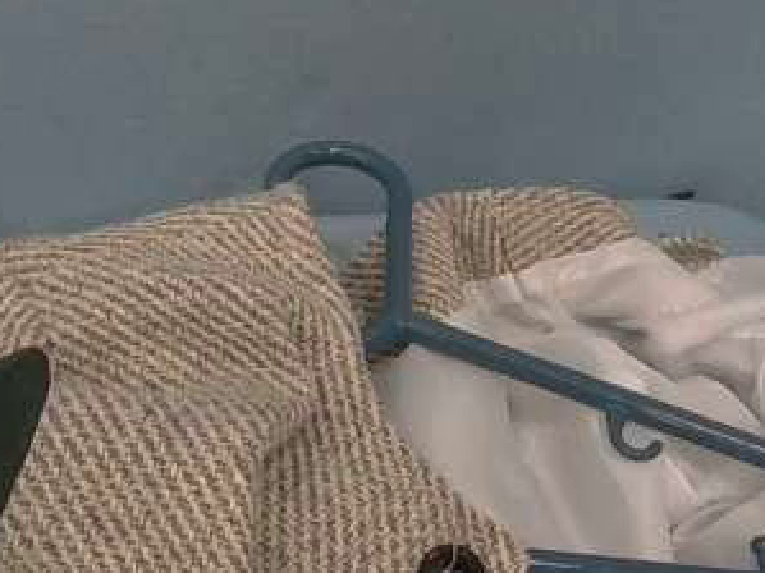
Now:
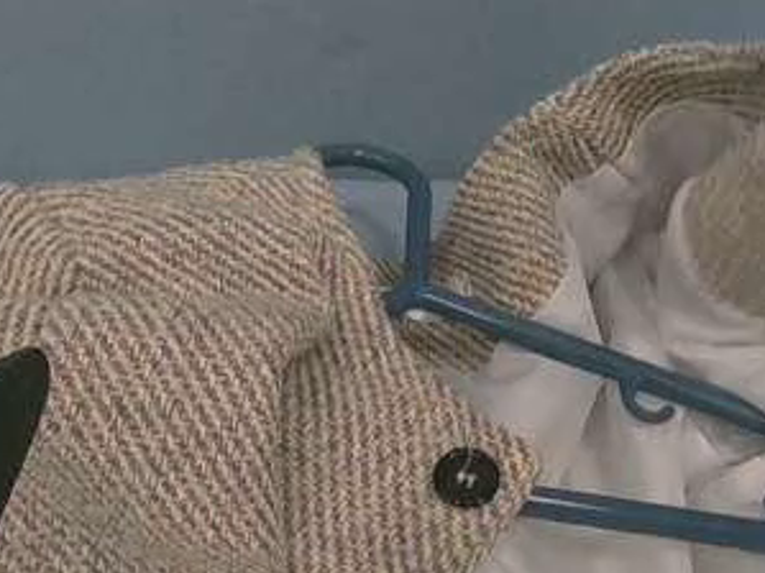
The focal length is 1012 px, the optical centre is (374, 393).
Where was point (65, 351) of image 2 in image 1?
[36, 457]
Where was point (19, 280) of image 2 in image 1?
out of view
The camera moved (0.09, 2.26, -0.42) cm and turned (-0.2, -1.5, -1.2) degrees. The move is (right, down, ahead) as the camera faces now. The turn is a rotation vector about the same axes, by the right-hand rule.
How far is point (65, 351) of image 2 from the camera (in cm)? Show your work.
Match in image 1: (36, 457)
Lens distortion: small
Without the rotation = (36, 457) rotated by (0.2, 1.5, 1.2) degrees = (64, 446)
Shift in y = 446 - 351 = 95 px
Pixels from centre = 446 - 393 = 53 px
Depth = (focal length * move down - pixels from centre * move ahead) / shift = (1012 * 2.26 - 53 * (-0.42)) / 95 = (2287.12 - (-22.26)) / 95 = 2309.38 / 95 = 24.3 cm
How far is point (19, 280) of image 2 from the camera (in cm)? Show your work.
Match in image 1: out of view, so can't triangulate
Depth by eye ~ 27.9 cm
